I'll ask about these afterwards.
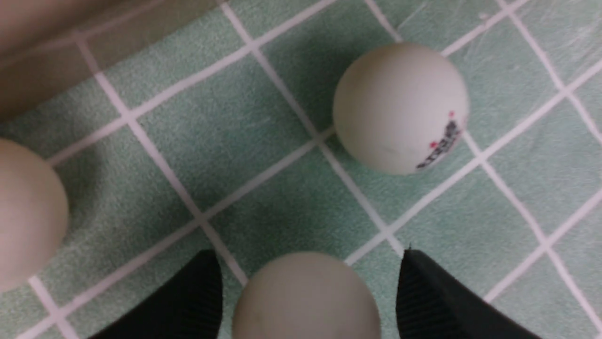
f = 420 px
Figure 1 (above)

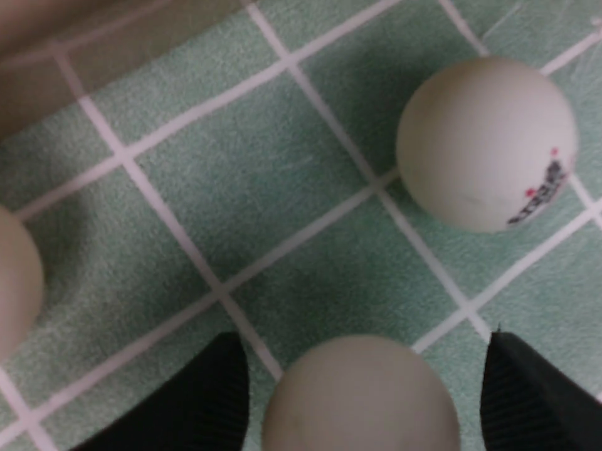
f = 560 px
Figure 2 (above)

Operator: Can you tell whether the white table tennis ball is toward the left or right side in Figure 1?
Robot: right
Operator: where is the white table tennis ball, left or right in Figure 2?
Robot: right
